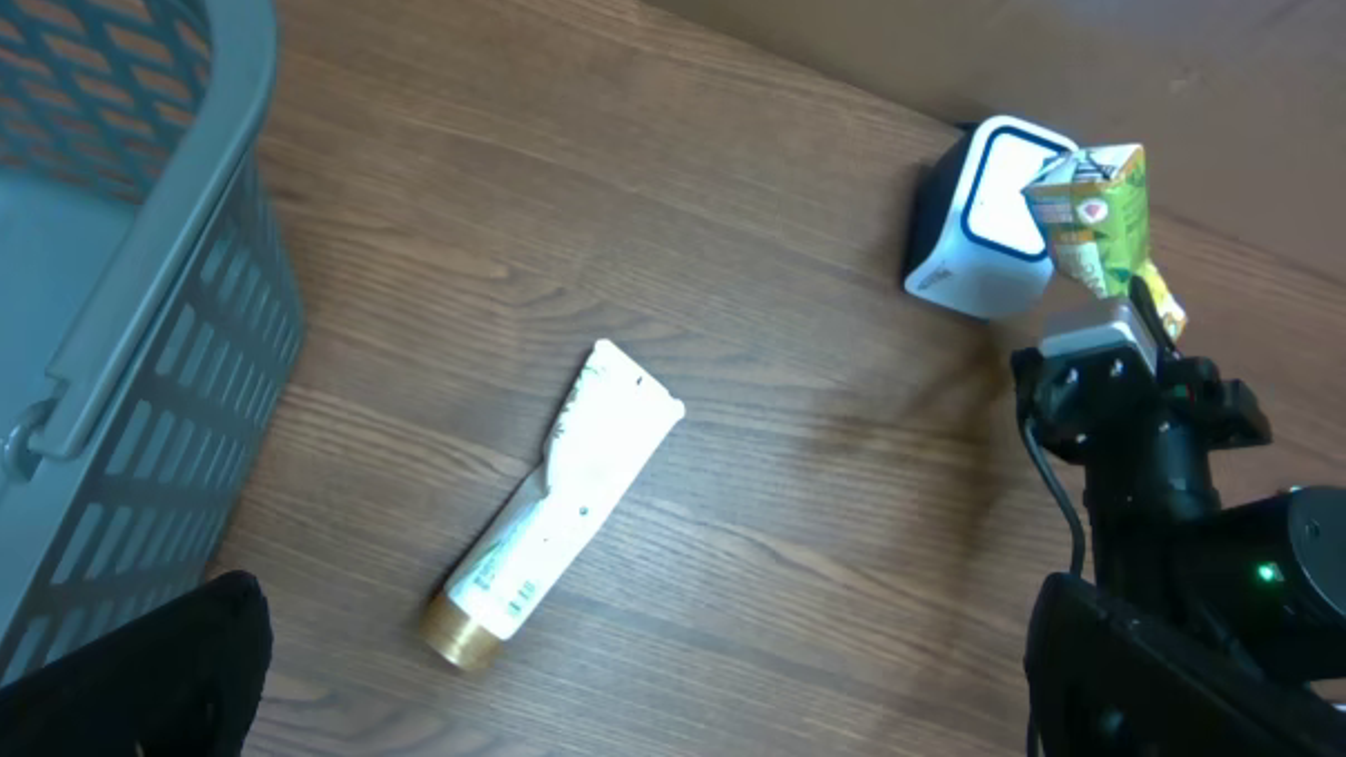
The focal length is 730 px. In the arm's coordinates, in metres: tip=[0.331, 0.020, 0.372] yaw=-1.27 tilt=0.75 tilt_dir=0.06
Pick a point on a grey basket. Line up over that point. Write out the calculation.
Grey basket: pixel (110, 303)
Spot straight below the gripper: (506, 568)
Error right in the image ≈ -0.121 m
Error up in the image ≈ 0.072 m
Image right, in the arm's axes = (cos(yaw), sin(yaw)) = (cos(-1.27), sin(-1.27)) = (0.296, -0.955)
Image up, in the arm's axes = (-sin(yaw), cos(yaw)) = (0.955, 0.296)
Move = error right × image right + error up × image up = -0.121 × (0.296, -0.955) + 0.072 × (0.955, 0.296) = (0.033, 0.137) m
New position = tip + move = (0.331, 0.020) + (0.033, 0.137) = (0.364, 0.157) m
Length of the move = √(0.033² + 0.137²) = 0.141 m
Lined up before moving (within 0.02 m)? 0.141 ≥ 0.02, so no
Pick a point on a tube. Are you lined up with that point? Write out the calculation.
Tube: pixel (620, 415)
Spot straight below the gripper: (506, 568)
Error right in the image ≈ 0.067 m
Error up in the image ≈ 0.095 m
Image right, in the arm's axes = (cos(yaw), sin(yaw)) = (cos(-1.27), sin(-1.27)) = (0.296, -0.955)
Image up, in the arm's axes = (-sin(yaw), cos(yaw)) = (0.955, 0.296)
Move = error right × image right + error up × image up = 0.067 × (0.296, -0.955) + 0.095 × (0.955, 0.296) = (0.111, -0.036) m
New position = tip + move = (0.331, 0.020) + (0.111, -0.036) = (0.442, -0.016) m
Length of the move = √(0.111² + (-0.036)²) = 0.117 m
Lined up (within 0.02 m)? 0.117 ≥ 0.02, so no
